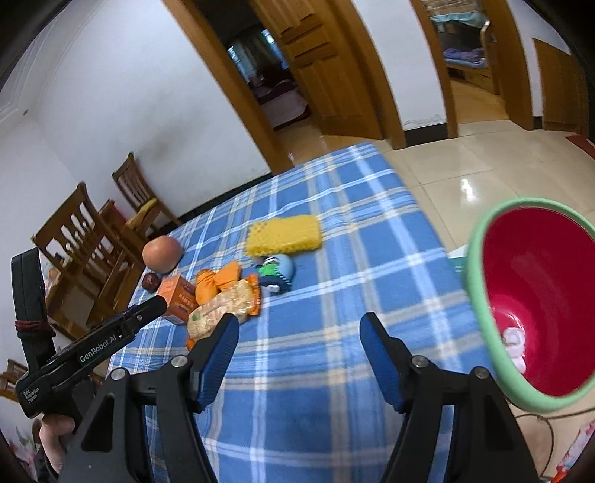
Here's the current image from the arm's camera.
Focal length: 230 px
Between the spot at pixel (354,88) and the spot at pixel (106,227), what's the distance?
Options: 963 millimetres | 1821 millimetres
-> 1821 millimetres
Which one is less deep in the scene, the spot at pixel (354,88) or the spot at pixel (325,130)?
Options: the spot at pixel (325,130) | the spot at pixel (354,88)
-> the spot at pixel (354,88)
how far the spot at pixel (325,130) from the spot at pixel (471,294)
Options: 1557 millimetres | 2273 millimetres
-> 2273 millimetres
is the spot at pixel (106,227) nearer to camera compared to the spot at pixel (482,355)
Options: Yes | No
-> No
